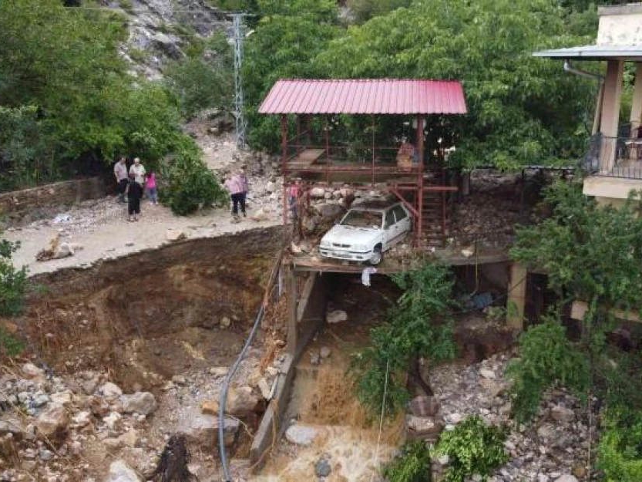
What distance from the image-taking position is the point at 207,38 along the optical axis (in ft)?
136

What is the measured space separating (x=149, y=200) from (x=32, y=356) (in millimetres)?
8207

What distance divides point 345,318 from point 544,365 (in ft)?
27.5

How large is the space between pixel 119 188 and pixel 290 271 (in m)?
9.86

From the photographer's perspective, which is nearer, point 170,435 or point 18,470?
point 18,470

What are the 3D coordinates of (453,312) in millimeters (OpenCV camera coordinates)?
(3816, 2062, 19024)

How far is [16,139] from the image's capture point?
60.4 feet

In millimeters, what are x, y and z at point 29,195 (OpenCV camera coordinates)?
(-9311, -1454, 21342)

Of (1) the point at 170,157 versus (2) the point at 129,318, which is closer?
(2) the point at 129,318

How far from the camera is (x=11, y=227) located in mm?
20736

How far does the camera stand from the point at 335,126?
77.5 ft

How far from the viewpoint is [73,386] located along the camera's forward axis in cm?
1659

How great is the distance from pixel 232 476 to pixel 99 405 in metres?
3.70

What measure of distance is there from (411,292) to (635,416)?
5846mm

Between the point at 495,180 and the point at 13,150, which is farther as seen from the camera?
the point at 495,180

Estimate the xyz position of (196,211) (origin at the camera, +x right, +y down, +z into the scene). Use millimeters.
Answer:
(-4192, -991, 22486)

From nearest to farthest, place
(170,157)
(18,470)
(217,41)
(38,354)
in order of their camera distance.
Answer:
(18,470) → (38,354) → (170,157) → (217,41)

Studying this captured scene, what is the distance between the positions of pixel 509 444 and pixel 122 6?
34783 millimetres

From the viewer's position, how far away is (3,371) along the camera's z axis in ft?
51.1

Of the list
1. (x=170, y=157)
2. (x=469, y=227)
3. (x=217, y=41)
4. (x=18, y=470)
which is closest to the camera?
(x=18, y=470)

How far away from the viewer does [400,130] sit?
20.4m

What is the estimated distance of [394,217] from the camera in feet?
61.7

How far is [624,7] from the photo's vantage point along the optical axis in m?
13.7
